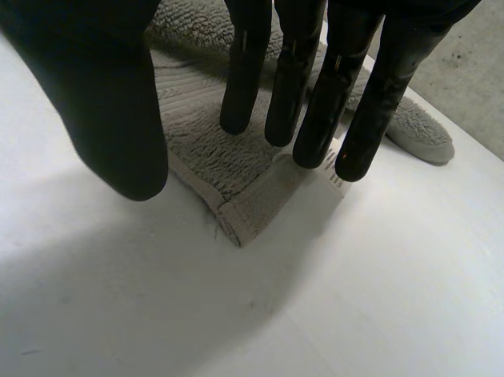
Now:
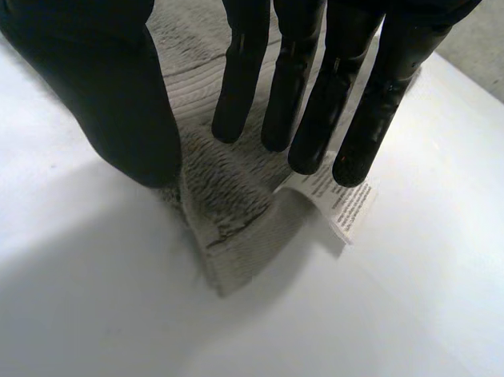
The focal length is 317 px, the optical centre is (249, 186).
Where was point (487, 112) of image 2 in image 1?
out of view
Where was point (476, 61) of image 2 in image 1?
out of view
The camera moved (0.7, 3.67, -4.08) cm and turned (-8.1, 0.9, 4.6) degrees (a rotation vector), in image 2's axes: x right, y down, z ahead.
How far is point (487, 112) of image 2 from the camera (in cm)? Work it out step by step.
Same point in image 1: out of view, so can't triangulate
Estimated depth ~ 44.5 cm
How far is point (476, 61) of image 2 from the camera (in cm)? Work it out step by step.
Same point in image 1: out of view, so can't triangulate
Estimated depth ~ 51.6 cm
